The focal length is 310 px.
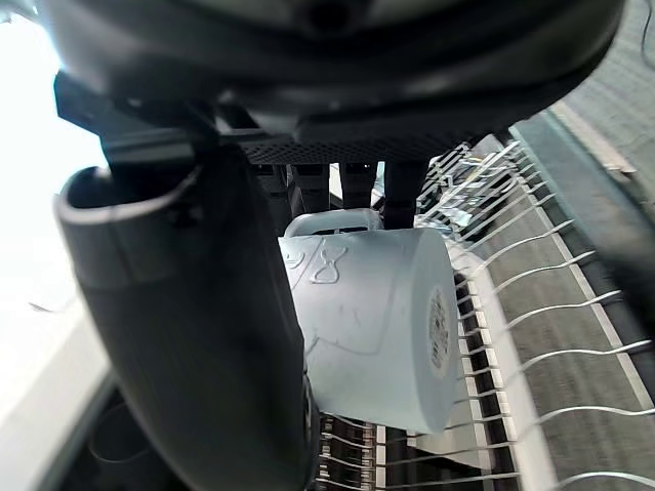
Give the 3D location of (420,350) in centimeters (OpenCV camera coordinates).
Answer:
(2.8, 3.2, 9.4)

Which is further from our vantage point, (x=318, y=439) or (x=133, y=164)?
(x=318, y=439)

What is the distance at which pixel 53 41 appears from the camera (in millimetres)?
43

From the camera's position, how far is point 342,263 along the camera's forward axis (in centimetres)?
11.1

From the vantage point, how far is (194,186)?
0.159ft

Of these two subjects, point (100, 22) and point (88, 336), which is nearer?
point (100, 22)

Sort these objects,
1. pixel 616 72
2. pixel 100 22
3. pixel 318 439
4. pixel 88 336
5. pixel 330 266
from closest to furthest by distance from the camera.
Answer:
pixel 100 22 → pixel 318 439 → pixel 330 266 → pixel 88 336 → pixel 616 72

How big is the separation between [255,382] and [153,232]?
0.112 feet

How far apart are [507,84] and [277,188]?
0.098 metres

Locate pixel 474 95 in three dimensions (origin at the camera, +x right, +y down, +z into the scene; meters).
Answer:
(0.024, -0.024, 0.050)

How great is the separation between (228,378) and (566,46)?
3.03 inches

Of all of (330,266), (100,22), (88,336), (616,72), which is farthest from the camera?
(616,72)

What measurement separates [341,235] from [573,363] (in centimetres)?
73.8

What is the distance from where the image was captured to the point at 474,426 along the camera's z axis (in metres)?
0.490

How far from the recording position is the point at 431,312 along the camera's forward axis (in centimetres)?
10.6

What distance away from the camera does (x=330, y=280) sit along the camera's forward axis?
10.8cm

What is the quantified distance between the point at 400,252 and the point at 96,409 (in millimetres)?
272

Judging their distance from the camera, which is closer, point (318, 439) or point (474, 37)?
point (474, 37)

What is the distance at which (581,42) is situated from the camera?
0.150 feet

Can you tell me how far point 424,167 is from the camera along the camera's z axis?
11.0 cm

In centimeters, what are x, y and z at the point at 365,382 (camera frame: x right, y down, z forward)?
(1.1, 4.1, 9.2)

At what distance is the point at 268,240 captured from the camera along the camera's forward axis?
62 mm

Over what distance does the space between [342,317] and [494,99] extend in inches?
2.80
